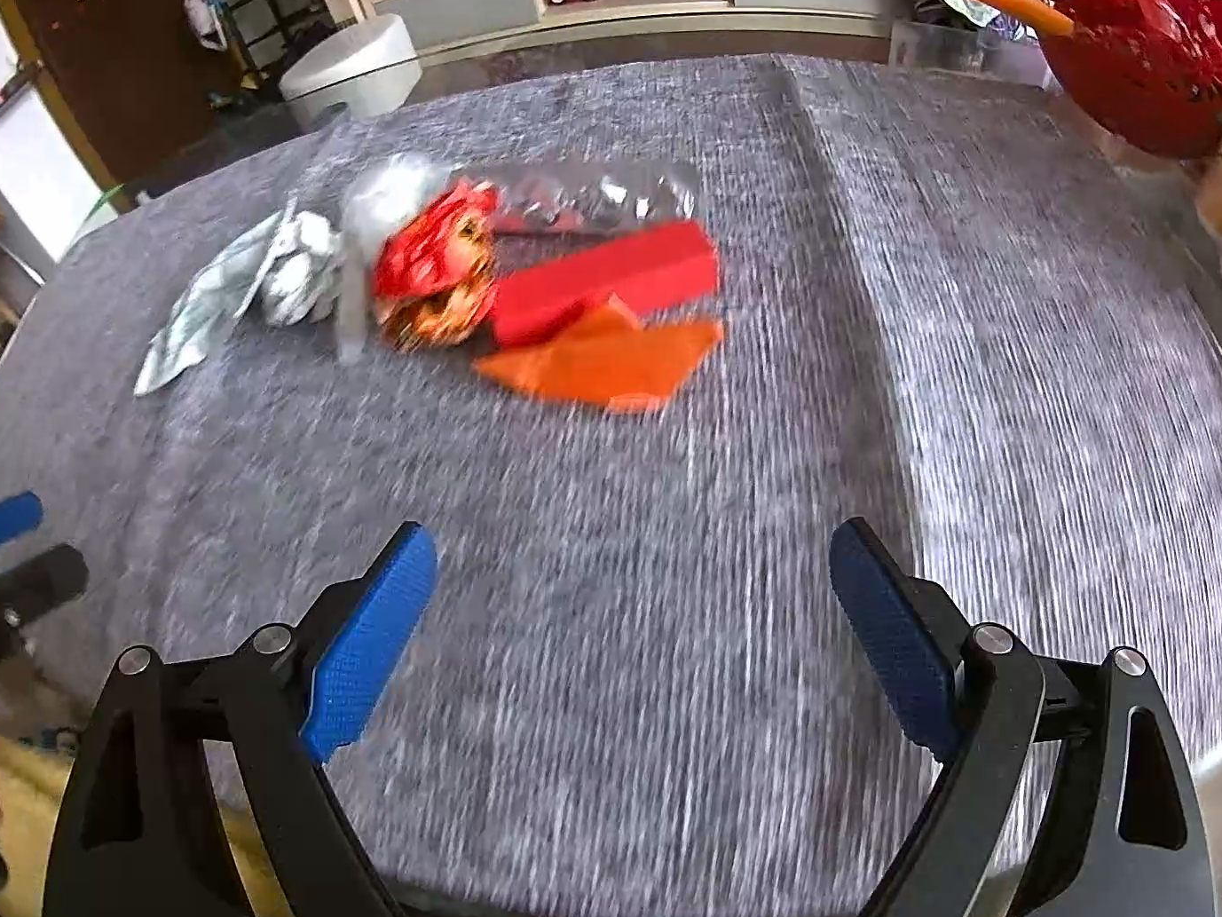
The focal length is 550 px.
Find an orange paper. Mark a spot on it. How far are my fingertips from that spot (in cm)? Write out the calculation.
Where the fingertips would meet: pixel (632, 534), depth ≈ 12.9 cm
Orange paper: pixel (611, 362), depth ≈ 16.4 cm
Ahead = object depth - fingertip depth = 16.4 - 12.9 = 3.5 cm
Right of the fingertips ≈ -0.6 cm
Down from the fingertips ≈ -4.3 cm
Straight-line distance = √(ahead² + right² + down²) = √(3.5² + (-0.6)² + (-4.3)²) = 5.6 cm
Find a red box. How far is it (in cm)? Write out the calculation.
Location: (666, 265)
Edge pixels: (490, 319), (714, 251)
Size in the image = √((714 - 490)² + (319 - 251)²) = 234 px
True size ≈ 7.7 cm
Depth = focal length × true size / size in the image = 550 × 7.7 / 234 = 18.1 cm
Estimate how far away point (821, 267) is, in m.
0.19
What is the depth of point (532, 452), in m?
0.17
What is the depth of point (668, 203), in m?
0.19
